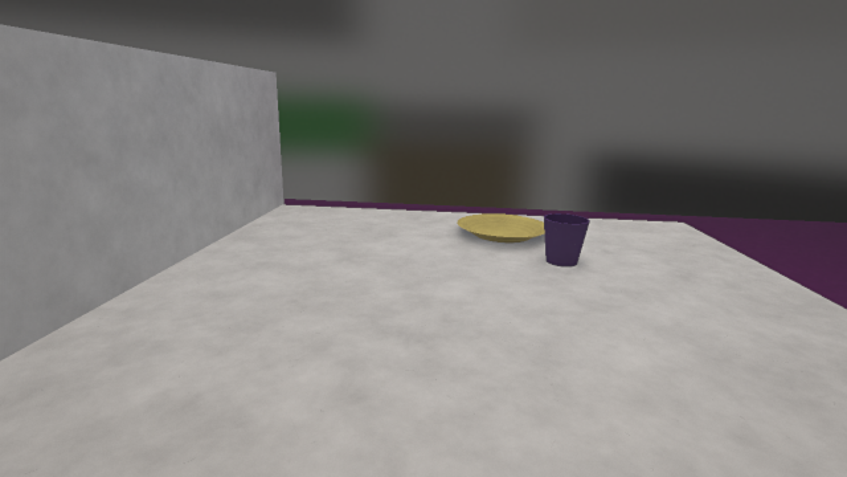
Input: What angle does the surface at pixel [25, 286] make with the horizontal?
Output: about 90 degrees
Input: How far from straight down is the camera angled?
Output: about 74 degrees
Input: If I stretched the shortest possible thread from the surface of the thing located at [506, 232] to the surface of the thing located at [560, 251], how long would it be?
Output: about 59 mm
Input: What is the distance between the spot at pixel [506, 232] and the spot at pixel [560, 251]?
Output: about 219 mm
